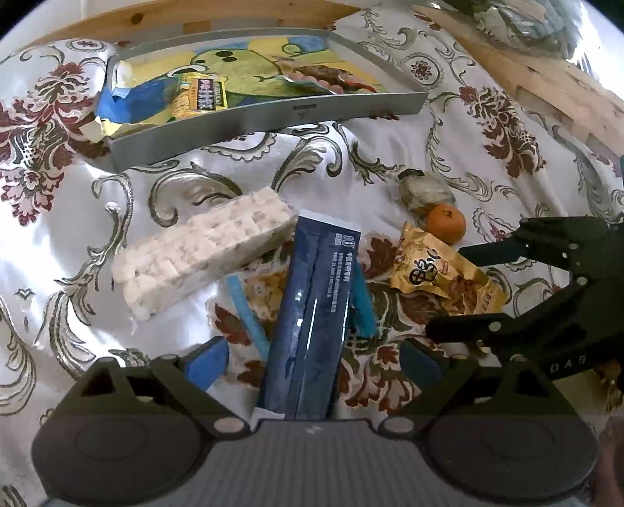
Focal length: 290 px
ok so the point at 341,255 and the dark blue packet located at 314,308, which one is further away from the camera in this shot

The point at 341,255

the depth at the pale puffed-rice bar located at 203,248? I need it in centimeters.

15.7 centimeters

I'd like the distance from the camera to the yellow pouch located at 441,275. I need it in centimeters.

19.0 centimeters

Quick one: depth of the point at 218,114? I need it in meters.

0.190 meters

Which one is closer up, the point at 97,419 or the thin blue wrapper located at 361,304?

The point at 97,419

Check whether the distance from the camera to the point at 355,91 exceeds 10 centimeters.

Yes

